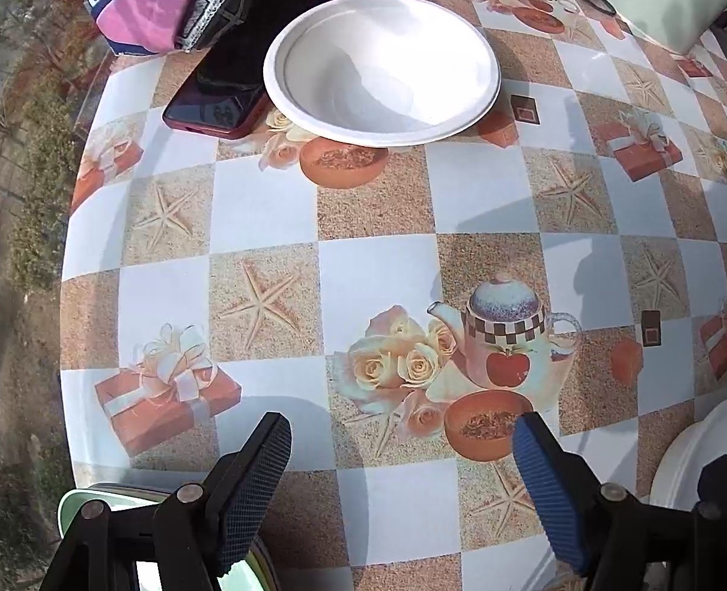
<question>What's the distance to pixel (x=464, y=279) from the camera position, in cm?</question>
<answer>Around 19.4 cm</answer>
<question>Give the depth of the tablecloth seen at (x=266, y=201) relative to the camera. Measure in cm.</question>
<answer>Around 20.2 cm</answer>
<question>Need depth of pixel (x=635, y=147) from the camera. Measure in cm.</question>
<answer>Around 21.3 cm</answer>
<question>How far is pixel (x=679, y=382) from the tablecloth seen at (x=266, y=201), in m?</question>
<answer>Around 0.297 m</answer>
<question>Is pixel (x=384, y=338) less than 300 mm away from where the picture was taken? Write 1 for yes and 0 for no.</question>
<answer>1</answer>
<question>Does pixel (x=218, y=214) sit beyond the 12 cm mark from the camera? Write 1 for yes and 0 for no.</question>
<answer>1</answer>
